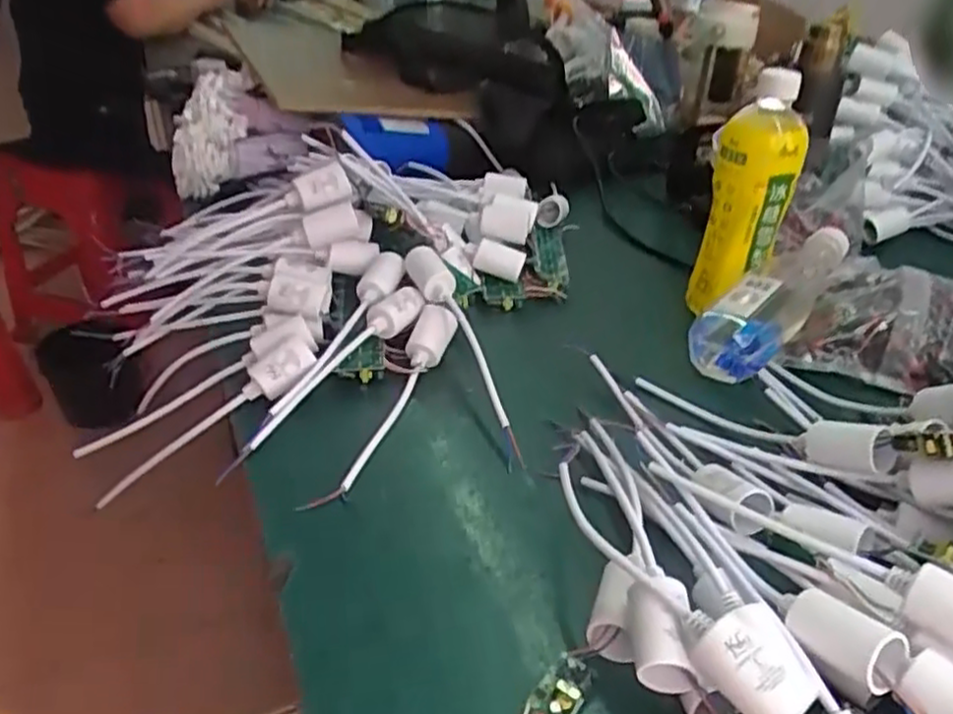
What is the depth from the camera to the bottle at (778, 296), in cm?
59.2
